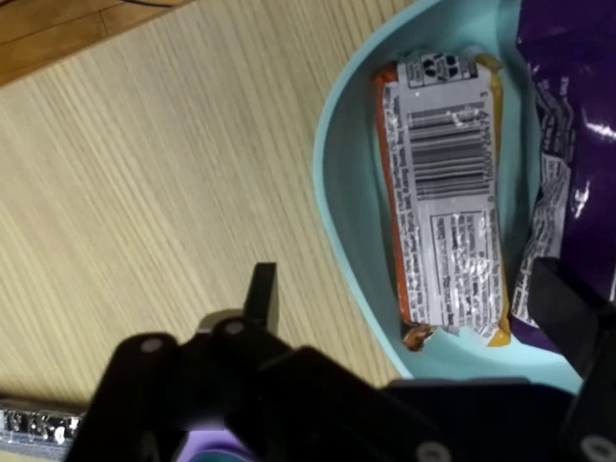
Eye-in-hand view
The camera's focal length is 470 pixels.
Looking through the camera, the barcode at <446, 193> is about 16.5 cm away.
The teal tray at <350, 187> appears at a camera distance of 18.9 cm.
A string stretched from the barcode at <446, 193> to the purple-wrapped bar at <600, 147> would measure 4.8 cm.
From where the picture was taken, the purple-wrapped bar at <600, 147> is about 13.9 cm away.
